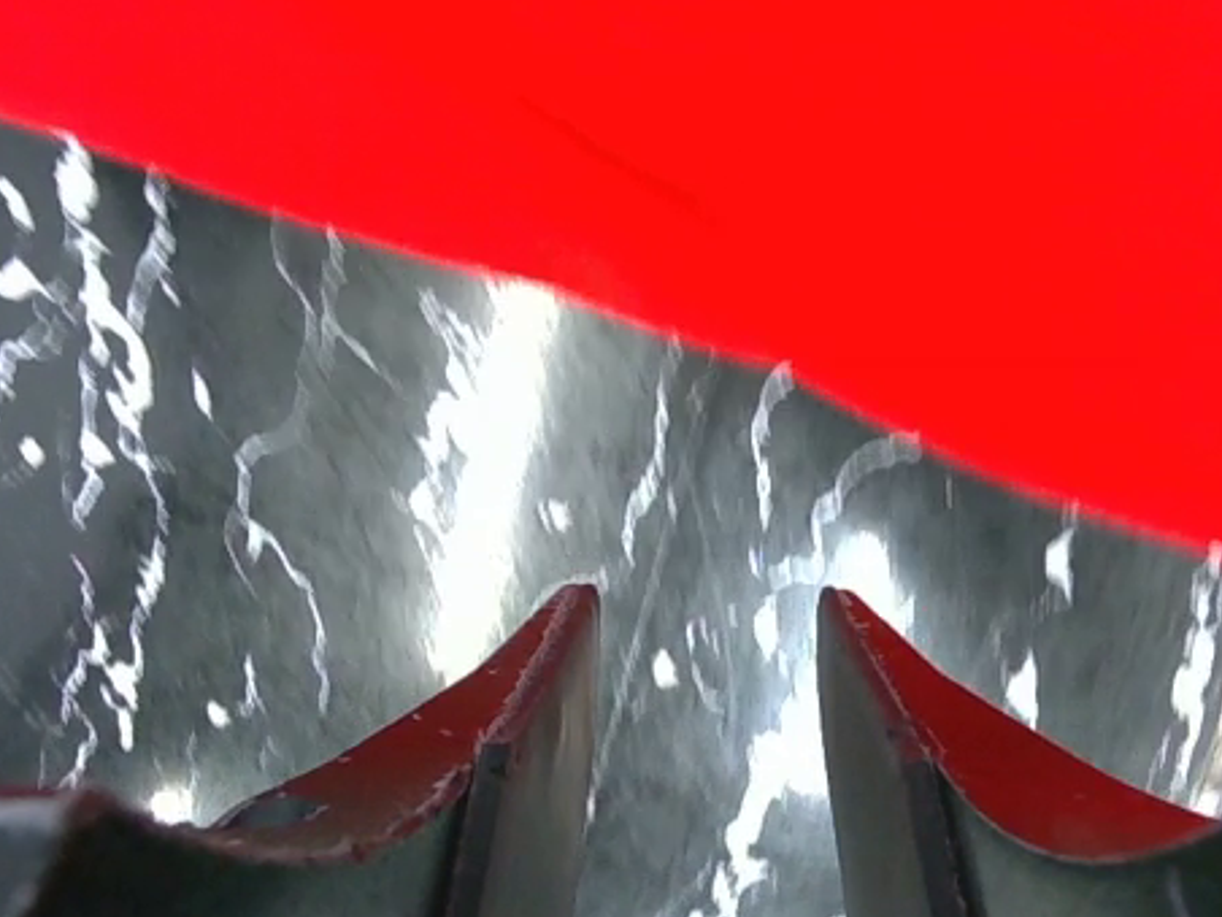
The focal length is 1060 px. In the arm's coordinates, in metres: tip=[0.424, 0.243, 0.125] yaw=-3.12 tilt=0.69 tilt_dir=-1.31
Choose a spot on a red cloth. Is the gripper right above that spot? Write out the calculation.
Red cloth: at (1123, 152)
Where the gripper would land: (796, 465)
Gap right in the picture: about 0.071 m
Gap up in the picture: about 0.070 m
Picture right, in the arm's axes = (cos(yaw), sin(yaw)) = (cos(-3.12), sin(-3.12)) = (-1.000, -0.022)
Picture up, in the arm's axes = (-sin(yaw), cos(yaw)) = (0.022, -1.000)
Move = gap right * picture right + gap up * picture up = 0.071 * (-1.000, -0.022) + 0.070 * (0.022, -1.000) = (-0.069, -0.072) m
Goal = tip + move = (0.424, 0.243) + (-0.069, -0.072) = (0.355, 0.171) m
Distance to move = sqrt((-0.069)^2 + (-0.072)^2) = 0.100 m
Lined up (within 0.02 m)? 0.100 >= 0.02, so no
